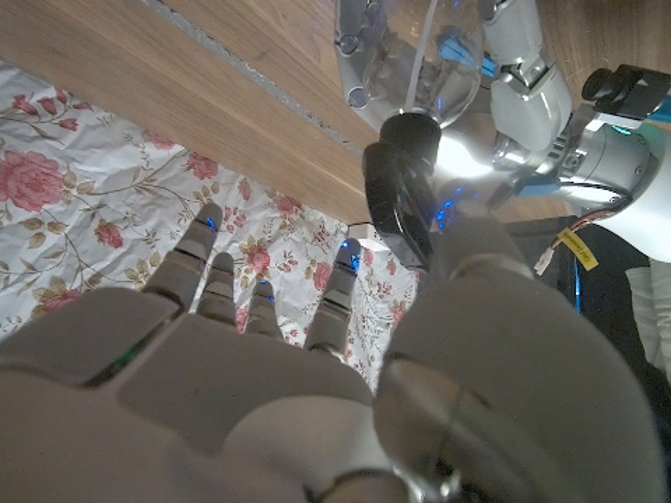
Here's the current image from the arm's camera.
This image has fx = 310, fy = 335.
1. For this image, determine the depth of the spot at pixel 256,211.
0.689 metres.
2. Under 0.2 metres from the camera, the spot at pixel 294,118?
No.
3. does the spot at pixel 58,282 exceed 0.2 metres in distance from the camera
Yes.
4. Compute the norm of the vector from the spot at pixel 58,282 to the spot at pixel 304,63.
0.451 metres.
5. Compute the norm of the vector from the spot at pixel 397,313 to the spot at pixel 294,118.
0.730 metres.
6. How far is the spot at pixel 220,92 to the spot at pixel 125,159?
0.216 metres.
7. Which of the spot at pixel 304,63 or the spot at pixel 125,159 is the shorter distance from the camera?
The spot at pixel 304,63.
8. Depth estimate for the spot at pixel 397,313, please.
1.043 metres.
